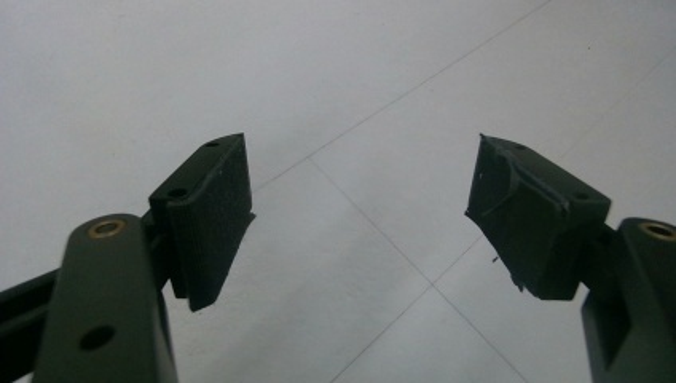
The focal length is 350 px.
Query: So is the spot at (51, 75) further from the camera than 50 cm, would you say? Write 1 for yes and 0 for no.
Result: 0
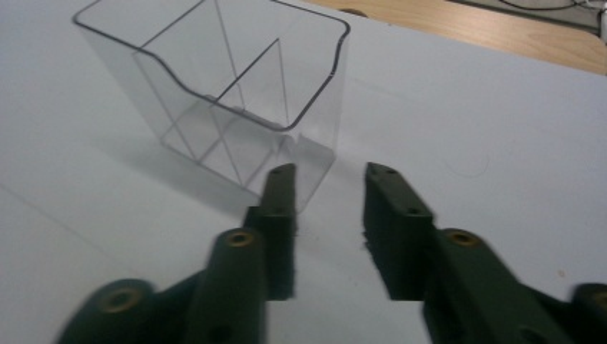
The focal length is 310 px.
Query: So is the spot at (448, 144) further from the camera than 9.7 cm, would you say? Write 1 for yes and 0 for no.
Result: 1
